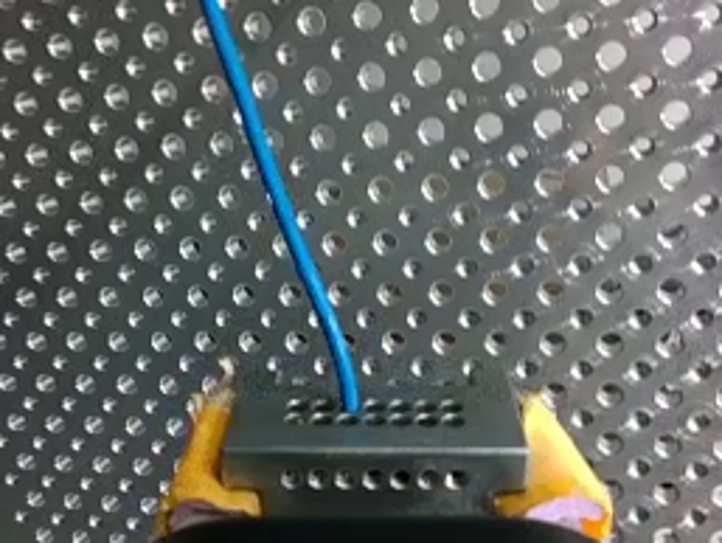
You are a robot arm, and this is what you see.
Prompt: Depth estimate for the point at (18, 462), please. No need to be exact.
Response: 15 in

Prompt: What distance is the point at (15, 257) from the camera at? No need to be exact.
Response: 14 in

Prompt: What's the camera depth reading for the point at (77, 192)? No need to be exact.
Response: 13 in

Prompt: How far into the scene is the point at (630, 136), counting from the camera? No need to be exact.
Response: 11 in

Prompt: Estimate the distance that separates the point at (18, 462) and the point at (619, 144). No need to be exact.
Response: 12 in

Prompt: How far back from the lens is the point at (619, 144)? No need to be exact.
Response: 11 in

